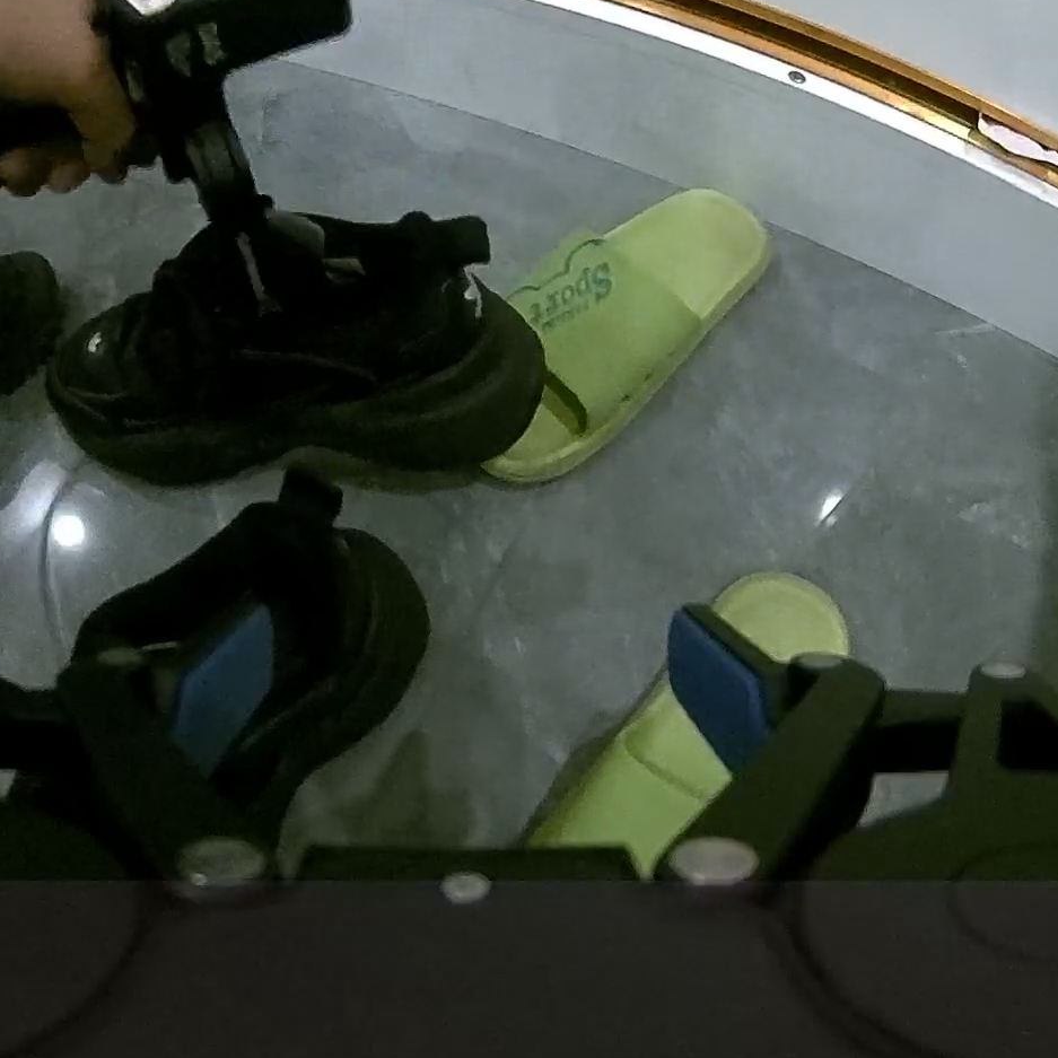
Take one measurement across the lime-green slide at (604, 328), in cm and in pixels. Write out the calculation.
Actual span ≈ 9.1 cm
Opposite edges: (536, 266), (663, 382)
Span in pixels = sqrt((663 - 536)^2 + (382 - 266)^2) = 172 px
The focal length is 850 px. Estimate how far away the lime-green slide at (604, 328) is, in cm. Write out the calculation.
Depth = focal length * actual span / span in pixels = 850 * 9.1 / 172 = 45.0 cm
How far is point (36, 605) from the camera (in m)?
0.419
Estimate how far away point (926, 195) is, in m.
0.419
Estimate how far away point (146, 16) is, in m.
0.213
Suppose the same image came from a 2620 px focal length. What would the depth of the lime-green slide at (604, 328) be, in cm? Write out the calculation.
Depth = focal length * actual span / span in pixels = 2620 * 9.1 / 172 = 138.6 cm
